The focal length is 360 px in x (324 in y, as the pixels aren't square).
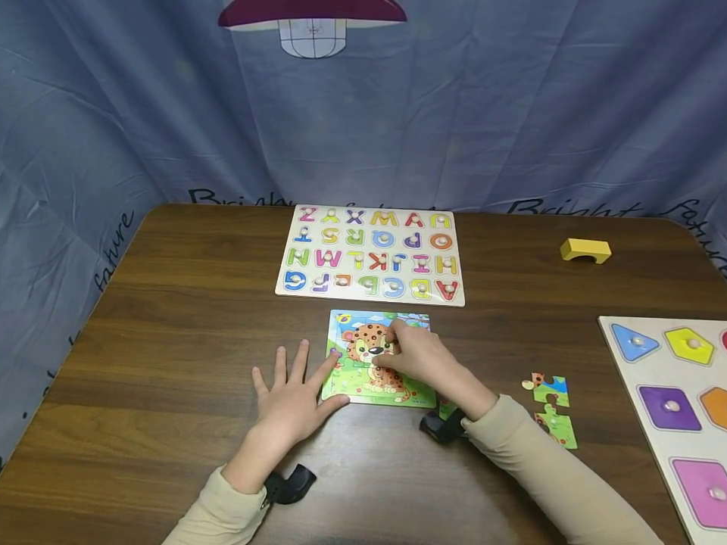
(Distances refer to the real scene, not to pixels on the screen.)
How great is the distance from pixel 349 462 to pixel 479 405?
17.4 cm

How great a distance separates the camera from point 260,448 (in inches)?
13.99

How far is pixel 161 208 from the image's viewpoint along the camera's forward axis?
671mm

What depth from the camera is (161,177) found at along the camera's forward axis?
616mm

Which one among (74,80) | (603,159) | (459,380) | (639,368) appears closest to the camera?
(459,380)

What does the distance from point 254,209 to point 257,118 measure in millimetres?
221

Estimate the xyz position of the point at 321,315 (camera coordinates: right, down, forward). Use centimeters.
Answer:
(-6.4, 7.3, 54.2)

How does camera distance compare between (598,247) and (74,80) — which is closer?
(74,80)

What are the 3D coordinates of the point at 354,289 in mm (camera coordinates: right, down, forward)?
(-16, 31, 570)

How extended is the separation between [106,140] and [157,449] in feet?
1.68

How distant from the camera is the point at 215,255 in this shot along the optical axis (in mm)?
604

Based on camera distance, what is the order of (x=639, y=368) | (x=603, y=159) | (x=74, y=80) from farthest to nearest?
(x=603, y=159) → (x=639, y=368) → (x=74, y=80)

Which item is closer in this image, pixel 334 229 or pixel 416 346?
pixel 416 346

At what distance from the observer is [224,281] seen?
22.59 inches

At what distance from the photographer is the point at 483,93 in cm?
48.9

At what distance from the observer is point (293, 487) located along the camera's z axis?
14.89 inches

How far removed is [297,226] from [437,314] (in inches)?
11.81

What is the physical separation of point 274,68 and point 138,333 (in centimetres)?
45.3

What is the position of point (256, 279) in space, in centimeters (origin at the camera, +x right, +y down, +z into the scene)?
(-17.8, 1.3, 57.9)

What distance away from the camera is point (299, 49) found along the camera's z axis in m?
0.42

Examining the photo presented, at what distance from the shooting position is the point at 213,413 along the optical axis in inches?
17.79

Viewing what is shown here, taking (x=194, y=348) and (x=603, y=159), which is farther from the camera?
(x=603, y=159)

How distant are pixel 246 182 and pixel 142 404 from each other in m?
0.43
